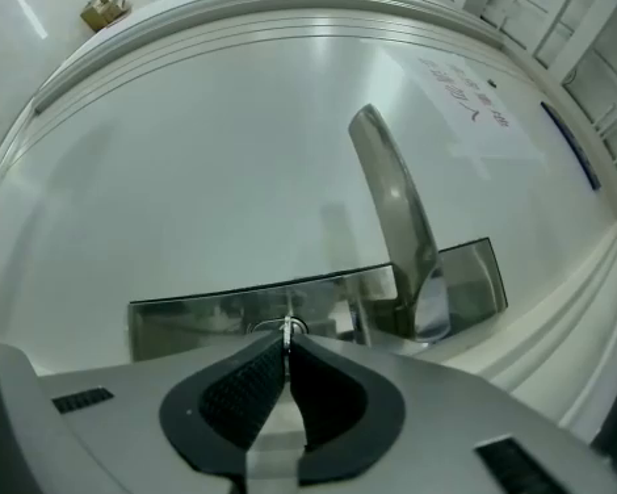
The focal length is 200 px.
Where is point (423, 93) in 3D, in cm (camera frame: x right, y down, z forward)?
(17.1, -21.9, 22.2)

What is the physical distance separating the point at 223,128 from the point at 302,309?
0.202 m

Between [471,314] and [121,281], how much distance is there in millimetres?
307

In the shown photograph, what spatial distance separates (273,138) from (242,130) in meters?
0.038

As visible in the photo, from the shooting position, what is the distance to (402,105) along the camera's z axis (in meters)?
0.209

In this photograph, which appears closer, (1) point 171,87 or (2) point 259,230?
(2) point 259,230

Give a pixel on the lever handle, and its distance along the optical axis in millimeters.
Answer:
(397, 212), 95 millimeters

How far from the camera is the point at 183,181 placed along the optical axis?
0.164 m

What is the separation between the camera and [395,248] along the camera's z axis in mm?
96

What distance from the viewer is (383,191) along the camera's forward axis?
100 mm

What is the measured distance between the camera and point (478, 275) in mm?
150

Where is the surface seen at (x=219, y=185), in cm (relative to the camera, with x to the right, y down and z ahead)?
(-8.0, -5.5, 16.4)

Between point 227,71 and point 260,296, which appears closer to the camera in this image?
point 260,296

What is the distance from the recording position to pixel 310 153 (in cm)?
17.8

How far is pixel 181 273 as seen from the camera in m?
0.141

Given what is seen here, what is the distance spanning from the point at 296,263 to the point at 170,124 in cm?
23.3

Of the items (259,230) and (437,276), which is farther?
(259,230)

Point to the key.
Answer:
(289, 327)

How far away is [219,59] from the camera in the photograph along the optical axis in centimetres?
23.4
